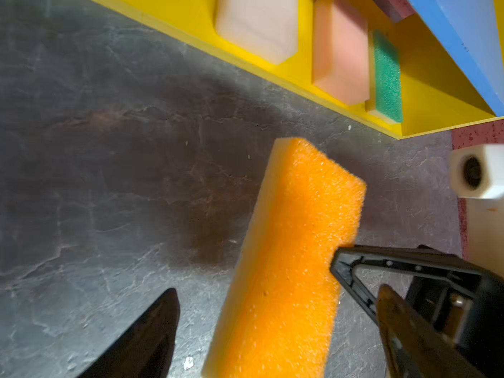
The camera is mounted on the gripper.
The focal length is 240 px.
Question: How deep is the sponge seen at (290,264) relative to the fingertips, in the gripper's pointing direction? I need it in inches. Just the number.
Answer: 1.1

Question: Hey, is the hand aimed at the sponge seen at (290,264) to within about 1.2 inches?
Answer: yes

